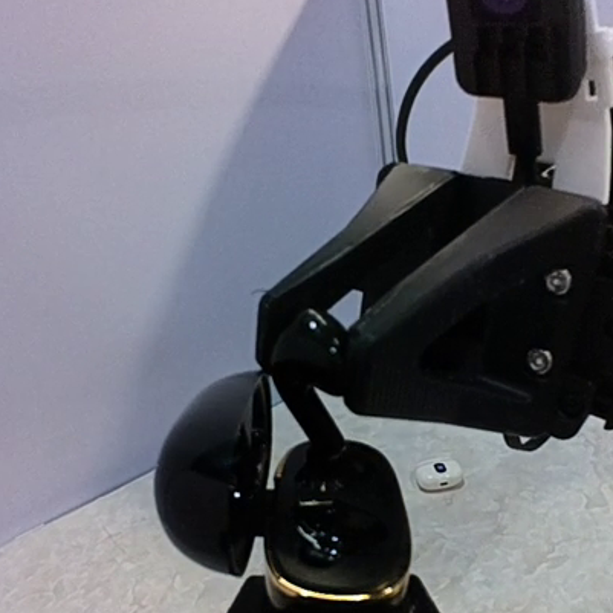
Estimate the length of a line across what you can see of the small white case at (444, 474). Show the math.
Actual size ≈ 5.5 cm
Endpoints: (414, 478), (462, 472)
Apparent size = √((462 - 414)² + (478 - 472)²) = 48 px
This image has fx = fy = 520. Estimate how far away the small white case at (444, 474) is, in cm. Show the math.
Distance from the camera = focal length · actual size / apparent size = 520 · 5.5 / 48 = 59.6 cm
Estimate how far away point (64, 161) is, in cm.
54.5
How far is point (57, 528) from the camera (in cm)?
54.5
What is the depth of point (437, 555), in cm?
46.8
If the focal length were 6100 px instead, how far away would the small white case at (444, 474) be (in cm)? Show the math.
Distance from the camera = focal length · actual size / apparent size = 6100 · 5.5 / 48 = 699.0 cm
